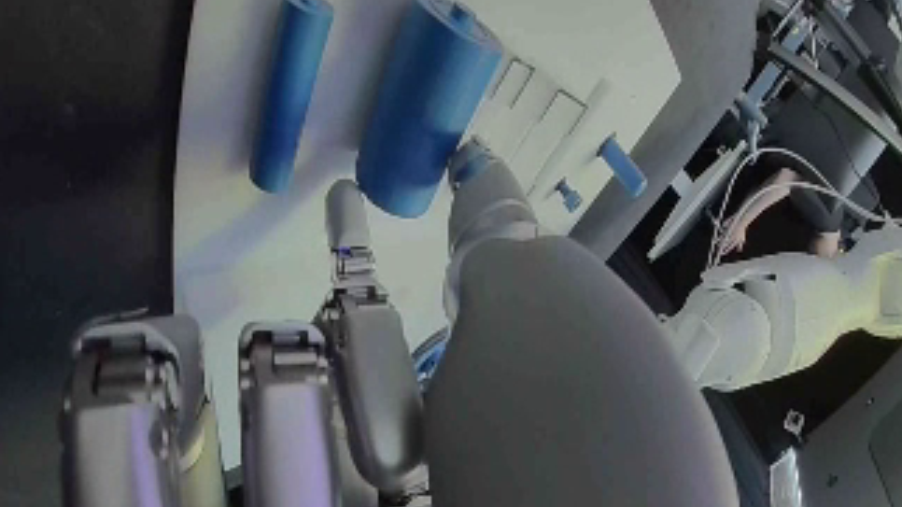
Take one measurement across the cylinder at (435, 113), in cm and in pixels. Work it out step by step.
Physical span ≈ 3.0 cm
Edge pixels: (381, 88), (467, 128)
Span in pixels = √((467 - 381)² + (128 - 88)²) = 95 px
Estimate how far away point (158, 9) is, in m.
0.069
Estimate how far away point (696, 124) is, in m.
0.473
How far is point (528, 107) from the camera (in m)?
0.164
